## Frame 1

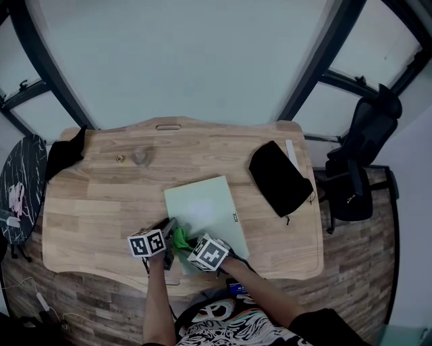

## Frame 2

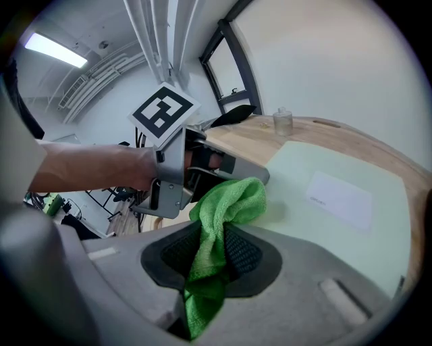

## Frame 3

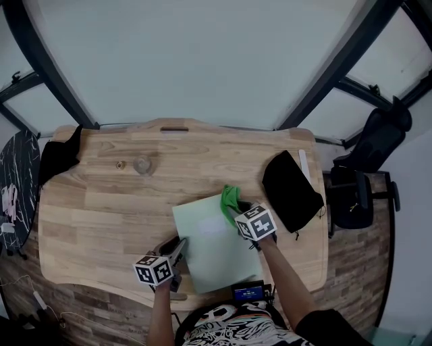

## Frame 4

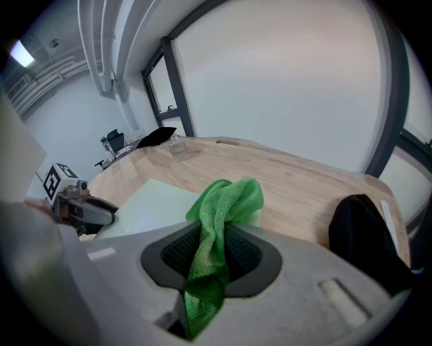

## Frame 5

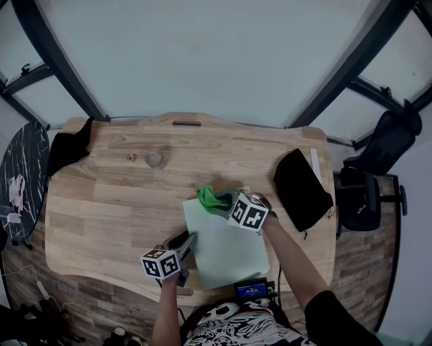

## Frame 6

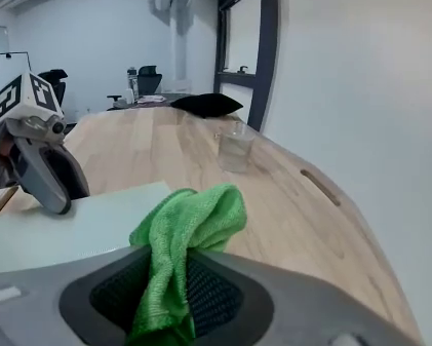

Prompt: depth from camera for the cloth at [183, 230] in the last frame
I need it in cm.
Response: 9.9

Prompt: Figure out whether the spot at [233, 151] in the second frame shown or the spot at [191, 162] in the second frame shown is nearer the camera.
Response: spot at [191, 162] in the second frame shown

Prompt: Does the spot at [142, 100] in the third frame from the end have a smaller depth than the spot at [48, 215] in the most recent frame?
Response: No.

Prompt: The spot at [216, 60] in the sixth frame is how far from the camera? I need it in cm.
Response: 154.7

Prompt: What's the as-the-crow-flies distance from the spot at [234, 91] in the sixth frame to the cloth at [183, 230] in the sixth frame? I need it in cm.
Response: 154.2

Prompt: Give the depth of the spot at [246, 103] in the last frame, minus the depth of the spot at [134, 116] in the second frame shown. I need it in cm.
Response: 113.7

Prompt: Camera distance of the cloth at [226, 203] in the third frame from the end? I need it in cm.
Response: 10.1

